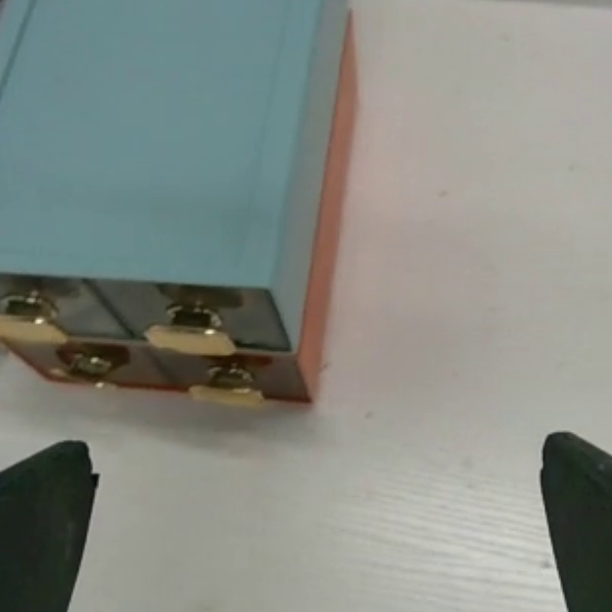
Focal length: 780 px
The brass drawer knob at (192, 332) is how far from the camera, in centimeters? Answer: 33.6 centimeters.
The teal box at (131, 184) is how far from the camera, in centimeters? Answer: 34.1 centimeters.
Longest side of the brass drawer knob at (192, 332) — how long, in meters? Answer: 0.034 meters.
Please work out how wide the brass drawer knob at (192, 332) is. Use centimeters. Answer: 2.2 centimeters.
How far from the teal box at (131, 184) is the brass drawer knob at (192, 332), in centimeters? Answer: 7.1 centimeters.
